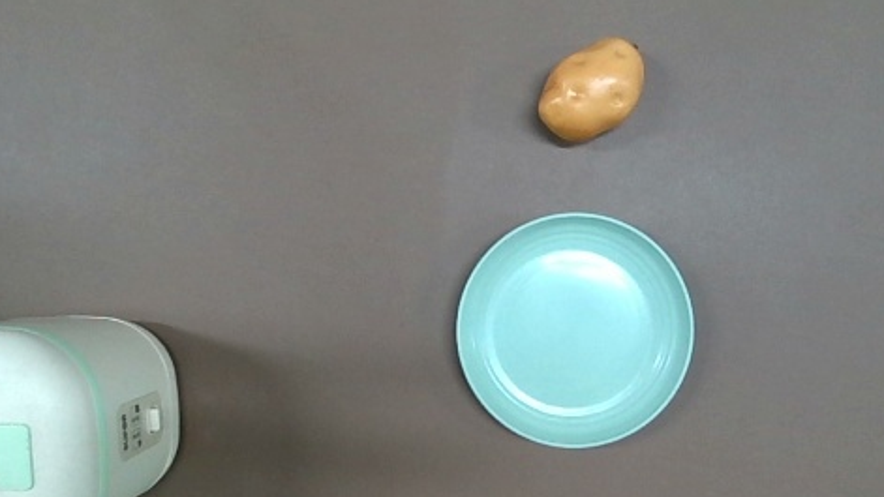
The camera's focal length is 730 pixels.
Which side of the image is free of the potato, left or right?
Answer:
left
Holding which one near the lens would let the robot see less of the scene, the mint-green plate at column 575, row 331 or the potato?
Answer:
the mint-green plate
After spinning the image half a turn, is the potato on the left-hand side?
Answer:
yes
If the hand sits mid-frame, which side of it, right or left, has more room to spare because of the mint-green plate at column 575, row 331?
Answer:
left
